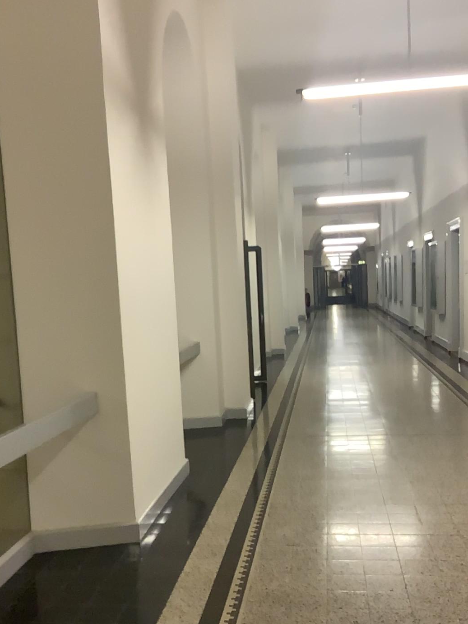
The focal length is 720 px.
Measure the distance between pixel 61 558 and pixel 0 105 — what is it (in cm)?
266

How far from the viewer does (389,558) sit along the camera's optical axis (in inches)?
155

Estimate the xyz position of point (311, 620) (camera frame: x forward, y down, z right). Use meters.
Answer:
(3.27, 1.42, 0.36)

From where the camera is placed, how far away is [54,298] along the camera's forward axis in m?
4.35

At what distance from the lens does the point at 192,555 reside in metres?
4.12

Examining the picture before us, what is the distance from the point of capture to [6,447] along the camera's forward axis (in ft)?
11.1

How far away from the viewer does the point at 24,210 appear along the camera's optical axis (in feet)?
14.1

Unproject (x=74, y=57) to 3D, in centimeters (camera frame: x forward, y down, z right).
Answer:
(432, -148, -93)

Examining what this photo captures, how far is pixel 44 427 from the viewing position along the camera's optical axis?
11.9ft

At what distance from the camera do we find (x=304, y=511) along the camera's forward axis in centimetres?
478

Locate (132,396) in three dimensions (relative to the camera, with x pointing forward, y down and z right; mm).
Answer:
(4682, 551, -662)

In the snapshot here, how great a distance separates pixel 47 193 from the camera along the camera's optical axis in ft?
14.2

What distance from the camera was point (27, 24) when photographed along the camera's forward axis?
4264mm

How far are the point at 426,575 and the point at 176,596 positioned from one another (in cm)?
130
